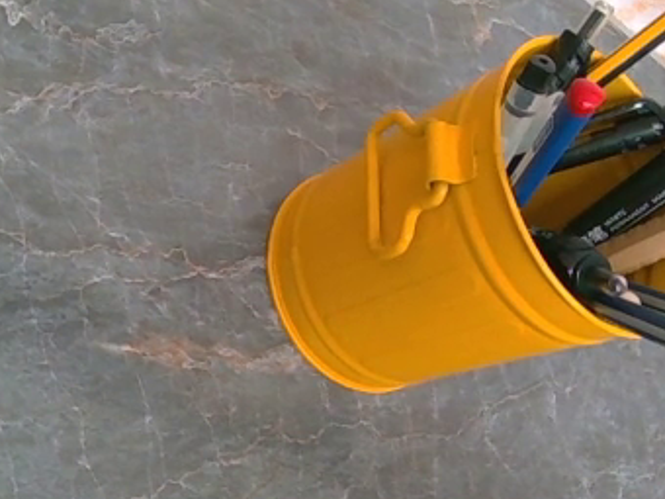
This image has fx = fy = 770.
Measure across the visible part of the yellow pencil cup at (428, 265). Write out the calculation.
Real size ≈ 13.6 cm
Endpoints: (291, 336), (645, 154)
Size in the image = √((645 - 291)² + (336 - 154)²) = 398 px
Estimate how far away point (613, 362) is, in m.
0.404
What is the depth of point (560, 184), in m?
0.268
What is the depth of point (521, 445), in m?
0.347
